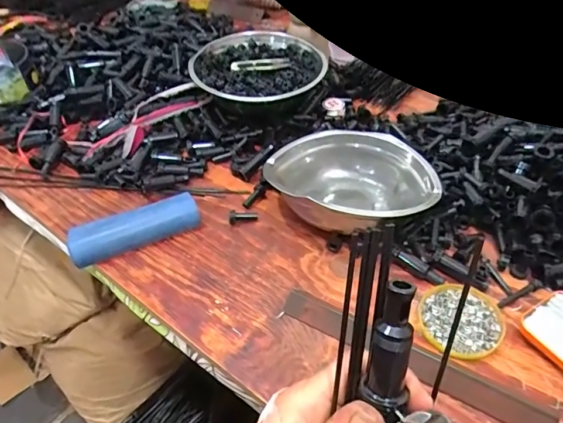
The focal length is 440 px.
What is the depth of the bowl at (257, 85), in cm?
76.7
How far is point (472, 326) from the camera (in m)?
0.465
